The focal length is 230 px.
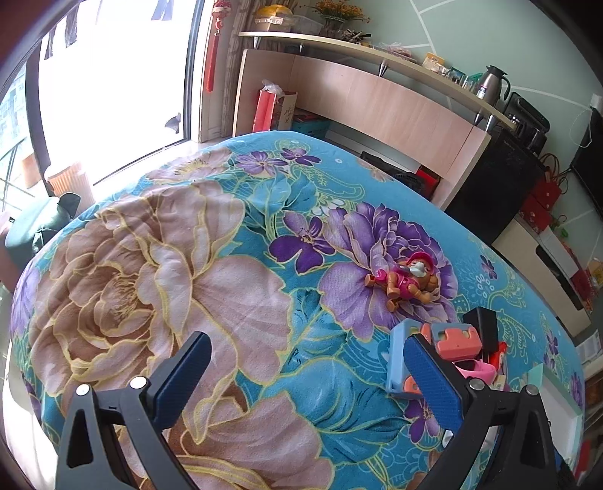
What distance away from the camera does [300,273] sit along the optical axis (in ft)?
0.699

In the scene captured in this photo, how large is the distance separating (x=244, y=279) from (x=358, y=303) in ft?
0.341

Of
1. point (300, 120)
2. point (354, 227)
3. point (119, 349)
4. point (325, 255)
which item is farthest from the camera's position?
point (300, 120)

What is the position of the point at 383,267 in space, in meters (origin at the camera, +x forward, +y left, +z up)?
(0.242, -0.085, -0.001)

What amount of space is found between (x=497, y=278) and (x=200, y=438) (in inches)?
17.10

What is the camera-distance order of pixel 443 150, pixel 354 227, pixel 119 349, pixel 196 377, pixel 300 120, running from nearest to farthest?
pixel 196 377
pixel 119 349
pixel 354 227
pixel 443 150
pixel 300 120

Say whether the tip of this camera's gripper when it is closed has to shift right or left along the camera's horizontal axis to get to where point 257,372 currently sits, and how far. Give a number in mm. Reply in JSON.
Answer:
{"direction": "left", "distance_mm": 34}

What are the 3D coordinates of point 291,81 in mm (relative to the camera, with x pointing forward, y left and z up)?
(1205, 98, 1248)

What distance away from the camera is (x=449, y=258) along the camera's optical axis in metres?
0.286

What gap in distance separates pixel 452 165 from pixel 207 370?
1423 millimetres

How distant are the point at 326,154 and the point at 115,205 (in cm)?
34.0

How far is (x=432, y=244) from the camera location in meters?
0.294

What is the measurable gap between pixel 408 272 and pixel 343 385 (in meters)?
0.124

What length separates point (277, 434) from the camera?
0.124 metres

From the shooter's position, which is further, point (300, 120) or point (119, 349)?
point (300, 120)

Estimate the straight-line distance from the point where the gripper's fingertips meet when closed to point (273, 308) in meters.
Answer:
0.059

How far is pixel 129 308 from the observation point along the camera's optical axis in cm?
14.5

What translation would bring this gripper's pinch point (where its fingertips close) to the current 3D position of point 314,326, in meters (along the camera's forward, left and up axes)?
(0.050, -0.007, -0.013)

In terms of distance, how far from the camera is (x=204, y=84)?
89.4 centimetres

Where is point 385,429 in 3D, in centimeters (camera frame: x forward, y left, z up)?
(13.6, -6.1, -12.5)

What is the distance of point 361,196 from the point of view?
0.321 m

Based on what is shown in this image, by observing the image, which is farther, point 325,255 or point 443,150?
point 443,150

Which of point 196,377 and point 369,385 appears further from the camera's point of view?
point 369,385

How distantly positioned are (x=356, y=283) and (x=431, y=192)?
4.257 feet

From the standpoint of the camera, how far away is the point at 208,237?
20.2 cm

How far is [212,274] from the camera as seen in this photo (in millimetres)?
185

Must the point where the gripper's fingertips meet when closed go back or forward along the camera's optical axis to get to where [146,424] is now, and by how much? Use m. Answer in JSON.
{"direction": "back", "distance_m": 0.088}
